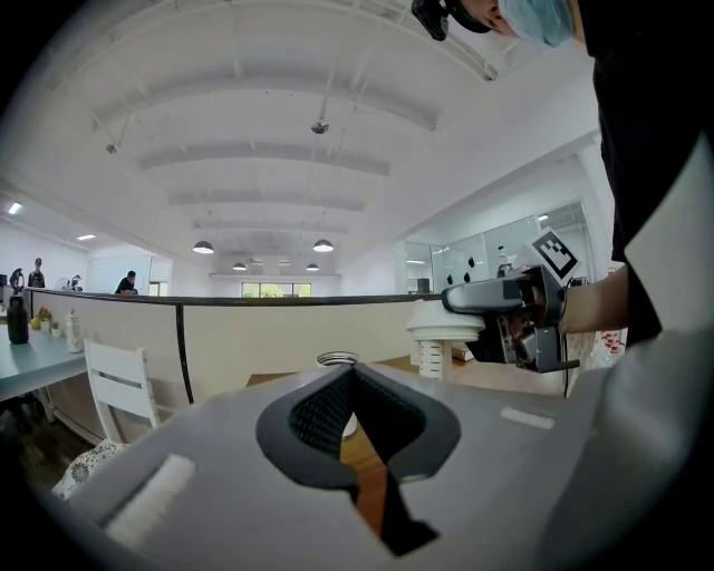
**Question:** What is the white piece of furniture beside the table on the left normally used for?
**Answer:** It is a chair, normally used for sitting on.

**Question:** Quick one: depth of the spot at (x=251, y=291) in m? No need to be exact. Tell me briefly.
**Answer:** 5.4 m from the camera.

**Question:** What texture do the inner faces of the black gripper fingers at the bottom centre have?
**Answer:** A raised, bumpy grid texture

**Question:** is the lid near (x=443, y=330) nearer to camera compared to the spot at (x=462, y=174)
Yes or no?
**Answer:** yes

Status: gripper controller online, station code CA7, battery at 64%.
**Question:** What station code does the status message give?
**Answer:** The station code is CA7.

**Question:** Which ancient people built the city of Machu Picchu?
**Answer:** The Inca

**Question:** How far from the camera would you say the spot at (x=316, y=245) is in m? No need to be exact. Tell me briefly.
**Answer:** It's about 4.1 m away.

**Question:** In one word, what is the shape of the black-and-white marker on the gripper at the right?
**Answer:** Square

